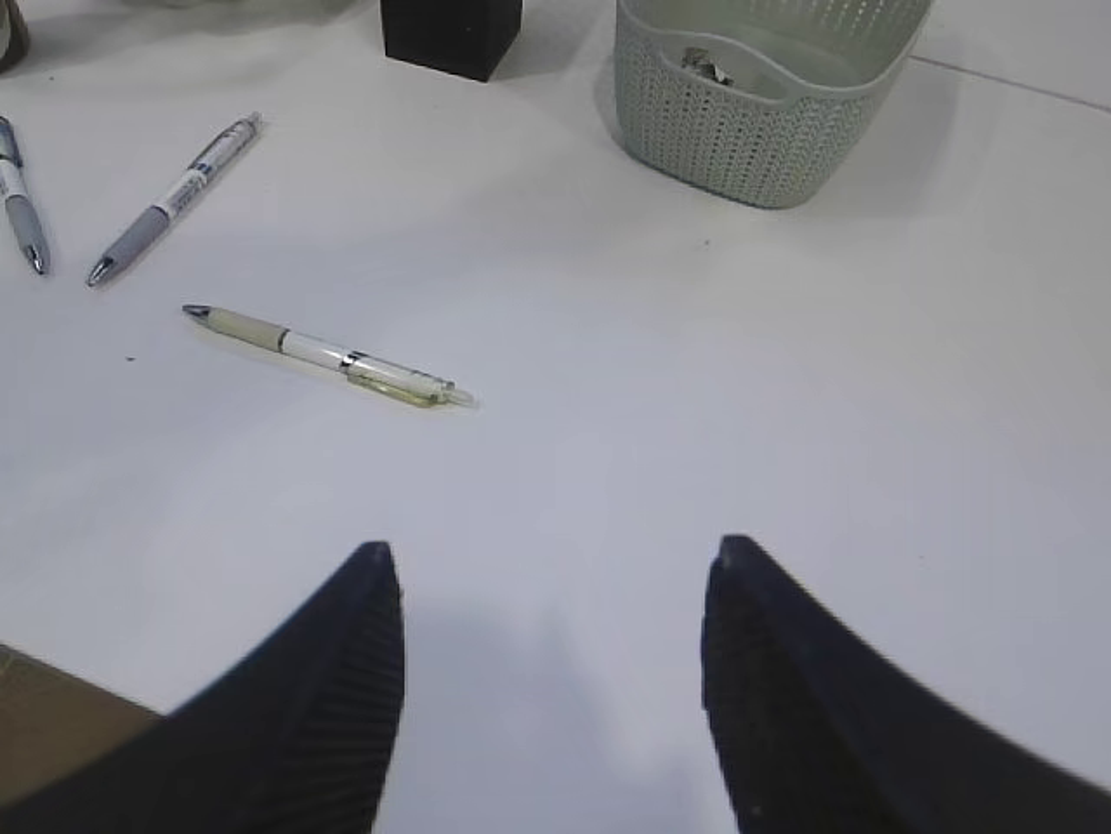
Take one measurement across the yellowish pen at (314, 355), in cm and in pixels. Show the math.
Actual size ≈ 14.8 cm
Endpoints: (184, 313), (470, 405)
Size in pixels = √((470 − 184)² + (405 − 313)²) = 300 px
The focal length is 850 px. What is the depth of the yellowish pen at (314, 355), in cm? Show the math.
Distance = focal length × actual size / size in pixels = 850 × 14.8 / 300 = 41.9 cm
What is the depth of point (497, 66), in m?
0.565
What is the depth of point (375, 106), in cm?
53.1
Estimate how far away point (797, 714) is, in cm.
8.3
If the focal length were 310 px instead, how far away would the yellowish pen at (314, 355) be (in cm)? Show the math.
Distance = focal length × actual size / size in pixels = 310 × 14.8 / 300 = 15.3 cm
